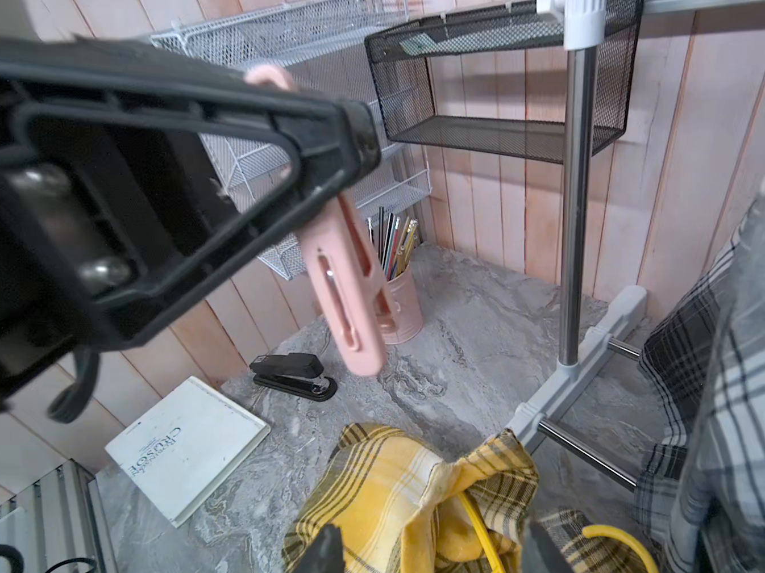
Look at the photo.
**Question:** Width of the stapler greater than 10 cm?
**Answer:** no

**Question:** Of the white booklet and the pink clothespin, which lies nearer to the camera? Answer in a sentence.
**Answer:** The pink clothespin is closer.

**Question:** In the real world, how long is the stapler, in cm? Tell me briefly.
**Answer:** Best guess, 14.7 cm.

**Question:** So how far away from us is the stapler in this picture, in cm? Tell me briefly.
**Answer:** Maybe 59.5 cm.

**Question:** How far from the white booklet located at (187,446) is the pink clothespin located at (348,293), in cm? Tell me briefly.
**Answer:** Approximately 58.3 cm.

